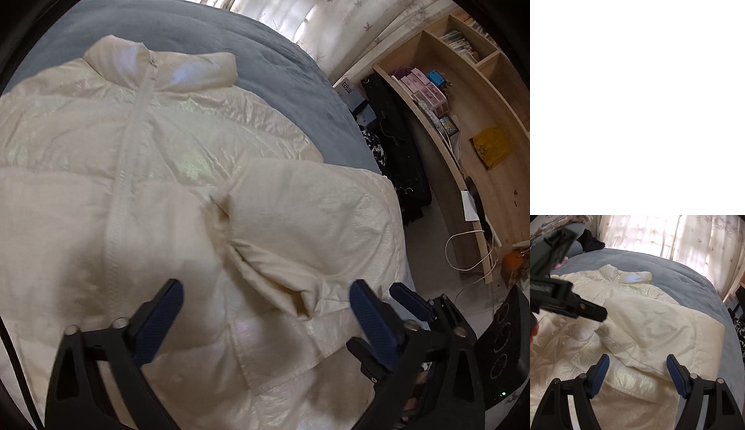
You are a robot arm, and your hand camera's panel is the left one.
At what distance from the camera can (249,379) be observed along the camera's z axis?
0.412ft

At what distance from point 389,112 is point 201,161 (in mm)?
1015

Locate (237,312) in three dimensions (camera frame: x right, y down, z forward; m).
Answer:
(-0.021, 0.068, 0.145)

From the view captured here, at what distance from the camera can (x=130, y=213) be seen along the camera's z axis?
13.0 cm

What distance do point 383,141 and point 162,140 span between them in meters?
1.027

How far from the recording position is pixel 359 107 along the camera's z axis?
3.043ft

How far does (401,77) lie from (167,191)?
131.4 centimetres

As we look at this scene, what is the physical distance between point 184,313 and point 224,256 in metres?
0.054

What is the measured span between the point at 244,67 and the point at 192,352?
0.512m

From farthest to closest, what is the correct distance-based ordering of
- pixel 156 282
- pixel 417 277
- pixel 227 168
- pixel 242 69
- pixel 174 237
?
pixel 417 277 > pixel 242 69 > pixel 227 168 > pixel 174 237 > pixel 156 282

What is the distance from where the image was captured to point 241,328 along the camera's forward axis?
142 mm

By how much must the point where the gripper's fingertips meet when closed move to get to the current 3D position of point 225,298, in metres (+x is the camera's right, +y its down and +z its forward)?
(-0.029, 0.021, 0.014)

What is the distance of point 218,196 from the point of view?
18.2cm

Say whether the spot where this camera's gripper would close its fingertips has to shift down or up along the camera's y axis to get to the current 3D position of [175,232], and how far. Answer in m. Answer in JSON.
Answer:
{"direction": "up", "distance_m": 0.029}

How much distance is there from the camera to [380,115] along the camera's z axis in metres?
0.798

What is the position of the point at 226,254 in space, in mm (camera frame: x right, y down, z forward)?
(-29, 23, 155)

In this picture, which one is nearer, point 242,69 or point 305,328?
point 305,328

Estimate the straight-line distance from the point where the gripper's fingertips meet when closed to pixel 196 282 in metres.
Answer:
0.048

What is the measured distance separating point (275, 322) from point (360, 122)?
1152mm

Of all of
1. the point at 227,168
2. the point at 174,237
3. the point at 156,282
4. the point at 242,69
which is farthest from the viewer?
the point at 242,69

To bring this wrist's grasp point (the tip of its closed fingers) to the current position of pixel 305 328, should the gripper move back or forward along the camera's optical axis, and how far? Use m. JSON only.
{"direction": "forward", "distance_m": 0.042}

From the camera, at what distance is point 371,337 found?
7.6 centimetres

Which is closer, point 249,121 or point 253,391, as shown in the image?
point 253,391

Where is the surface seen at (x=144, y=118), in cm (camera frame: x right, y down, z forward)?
(-12.6, -11.2, 16.7)

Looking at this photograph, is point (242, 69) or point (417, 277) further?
point (417, 277)

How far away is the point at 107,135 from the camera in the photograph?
13.8 cm

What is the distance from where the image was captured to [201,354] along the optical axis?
11.8 cm
